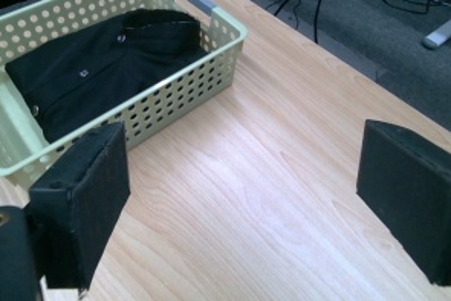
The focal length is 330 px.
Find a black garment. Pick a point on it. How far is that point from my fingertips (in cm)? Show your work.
Where the fingertips would meet: pixel (238, 137), depth ≈ 11.2 cm
Black garment: pixel (89, 69), depth ≈ 39.1 cm
Forward = object depth - fingertip depth = 39.1 - 11.2 = 27.9 cm
Right of the fingertips ≈ -15.3 cm
Down from the fingertips ≈ -6.3 cm
Total distance = √(forward² + right² + down²) = √(27.9² + (-15.3)² + (-6.3)²) = 32.4 cm
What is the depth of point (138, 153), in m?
0.376
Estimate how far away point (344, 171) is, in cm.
37.0
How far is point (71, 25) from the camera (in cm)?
44.5
